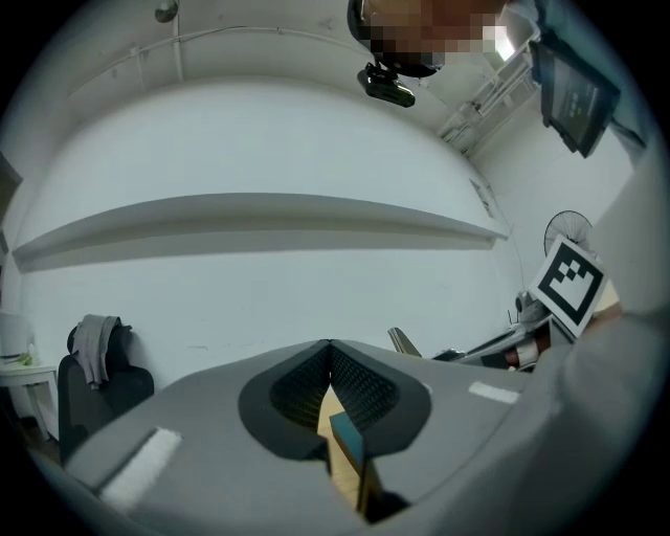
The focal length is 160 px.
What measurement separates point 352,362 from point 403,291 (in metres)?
0.80

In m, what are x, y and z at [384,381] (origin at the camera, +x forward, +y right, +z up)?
(0.062, 0.023, -0.053)

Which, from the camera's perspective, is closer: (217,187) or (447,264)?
(217,187)

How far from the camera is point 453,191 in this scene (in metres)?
1.12

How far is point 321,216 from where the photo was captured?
0.72m

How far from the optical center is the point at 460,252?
1.14 metres

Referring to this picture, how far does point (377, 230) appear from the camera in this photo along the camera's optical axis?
2.810 feet

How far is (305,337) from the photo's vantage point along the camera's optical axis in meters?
0.57

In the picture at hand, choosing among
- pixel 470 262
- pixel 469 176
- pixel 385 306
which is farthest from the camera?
pixel 469 176

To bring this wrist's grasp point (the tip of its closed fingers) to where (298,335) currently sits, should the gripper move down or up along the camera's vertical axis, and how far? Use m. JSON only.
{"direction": "down", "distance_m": 0.206}

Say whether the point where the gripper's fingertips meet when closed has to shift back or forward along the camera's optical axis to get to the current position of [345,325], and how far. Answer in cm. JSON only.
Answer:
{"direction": "forward", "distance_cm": 52.8}

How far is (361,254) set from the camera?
0.77 meters

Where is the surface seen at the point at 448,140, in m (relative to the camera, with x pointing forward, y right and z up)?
(1.849, 1.897, 2.108)

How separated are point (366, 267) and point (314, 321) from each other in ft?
1.17

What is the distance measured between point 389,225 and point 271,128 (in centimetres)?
85.6

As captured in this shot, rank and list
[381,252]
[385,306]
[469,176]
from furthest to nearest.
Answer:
[469,176], [381,252], [385,306]

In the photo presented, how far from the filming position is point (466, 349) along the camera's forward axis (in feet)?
2.85

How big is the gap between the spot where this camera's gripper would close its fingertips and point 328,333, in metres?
0.54

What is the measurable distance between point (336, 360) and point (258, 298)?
54.2 centimetres

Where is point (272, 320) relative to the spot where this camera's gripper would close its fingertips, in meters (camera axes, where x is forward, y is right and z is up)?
(0.438, -0.237, -0.146)

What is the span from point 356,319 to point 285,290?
0.33 meters

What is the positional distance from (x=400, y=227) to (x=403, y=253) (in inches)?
7.15

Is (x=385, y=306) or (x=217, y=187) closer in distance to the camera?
(x=217, y=187)

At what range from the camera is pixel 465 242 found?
4.081 feet

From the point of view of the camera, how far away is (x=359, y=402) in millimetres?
75

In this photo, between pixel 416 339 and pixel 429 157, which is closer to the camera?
pixel 416 339

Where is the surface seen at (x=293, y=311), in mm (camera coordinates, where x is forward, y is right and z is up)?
(585, -157, -170)
